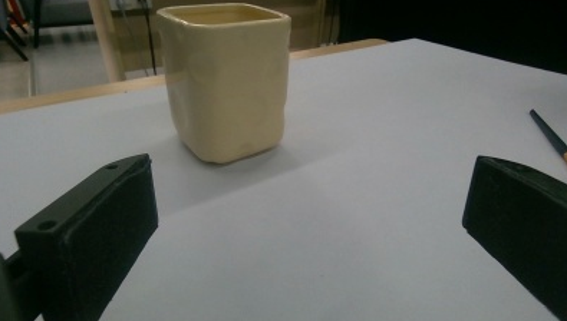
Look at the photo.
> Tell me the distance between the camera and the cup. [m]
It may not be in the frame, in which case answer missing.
0.215
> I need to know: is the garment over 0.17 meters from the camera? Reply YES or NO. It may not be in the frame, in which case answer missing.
missing
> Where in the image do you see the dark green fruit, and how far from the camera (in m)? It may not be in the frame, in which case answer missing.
missing
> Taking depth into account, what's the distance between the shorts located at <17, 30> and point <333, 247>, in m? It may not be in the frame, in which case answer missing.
missing
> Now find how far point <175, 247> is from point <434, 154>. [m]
0.239
